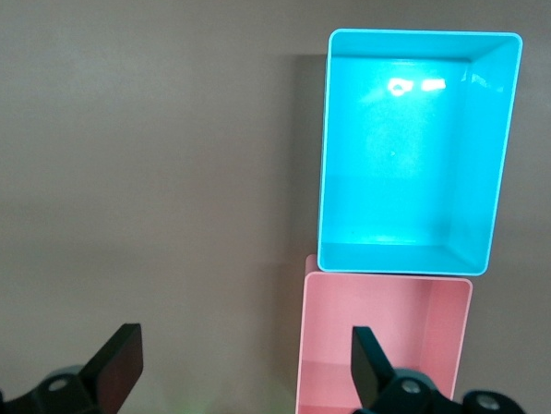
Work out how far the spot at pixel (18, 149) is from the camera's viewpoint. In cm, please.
roughly 57.2 centimeters
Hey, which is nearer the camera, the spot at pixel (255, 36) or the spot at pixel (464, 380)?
the spot at pixel (255, 36)
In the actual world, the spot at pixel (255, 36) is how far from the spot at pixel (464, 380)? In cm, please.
roughly 69.7 centimeters
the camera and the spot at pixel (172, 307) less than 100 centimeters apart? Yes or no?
yes
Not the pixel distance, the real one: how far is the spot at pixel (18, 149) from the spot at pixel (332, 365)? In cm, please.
roughly 65.1 centimeters
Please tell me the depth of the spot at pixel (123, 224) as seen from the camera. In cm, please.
roughly 59.8 centimeters
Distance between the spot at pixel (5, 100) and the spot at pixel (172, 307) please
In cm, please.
roughly 43.0 centimeters
